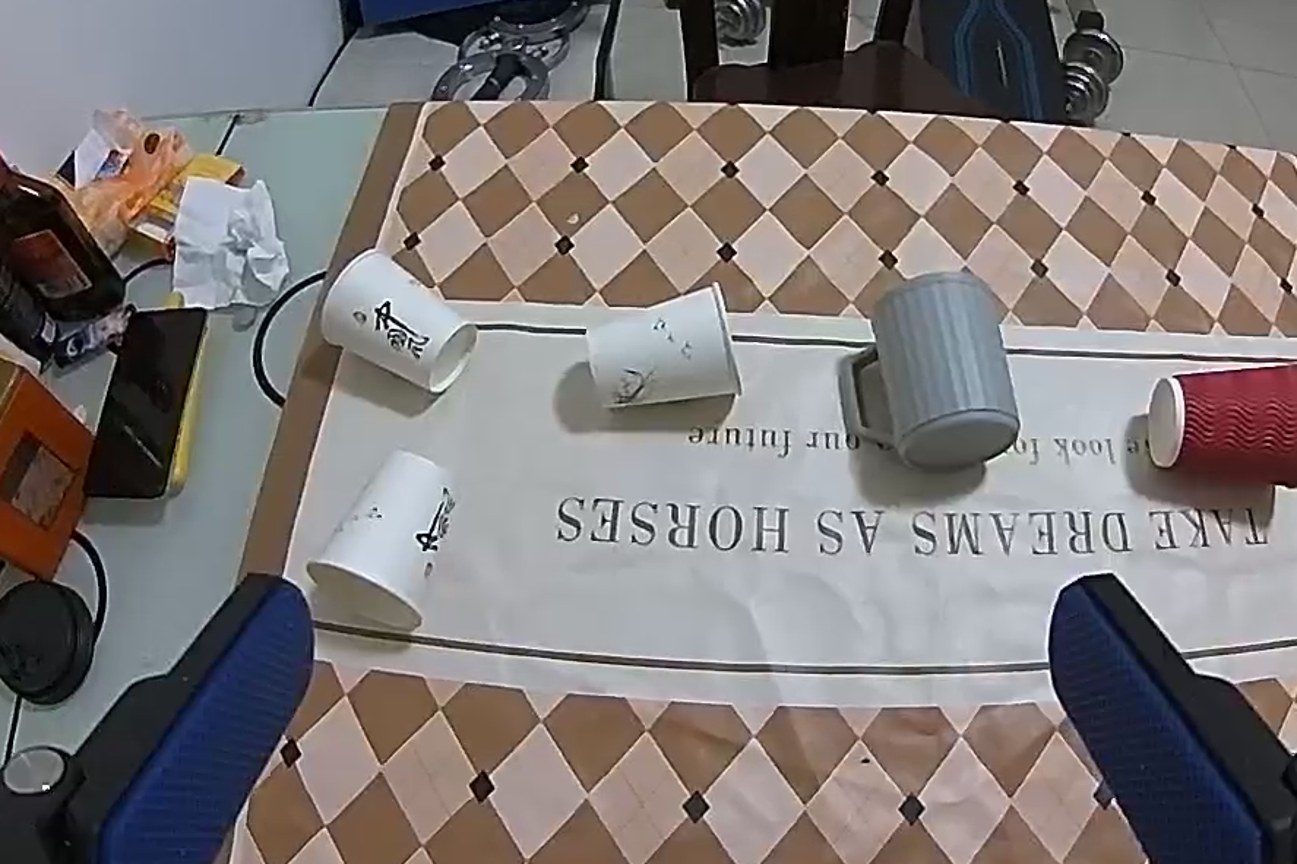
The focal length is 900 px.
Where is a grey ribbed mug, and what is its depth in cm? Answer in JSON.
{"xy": [940, 358], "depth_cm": 52.0}
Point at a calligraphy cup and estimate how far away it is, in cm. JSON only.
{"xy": [379, 312], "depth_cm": 56.6}
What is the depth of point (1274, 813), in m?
0.07
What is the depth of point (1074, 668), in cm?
11.1
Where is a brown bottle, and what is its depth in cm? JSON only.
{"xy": [38, 233], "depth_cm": 56.0}
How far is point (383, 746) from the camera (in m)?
0.46
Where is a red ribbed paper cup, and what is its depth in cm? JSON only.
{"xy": [1233, 424], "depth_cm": 49.8}
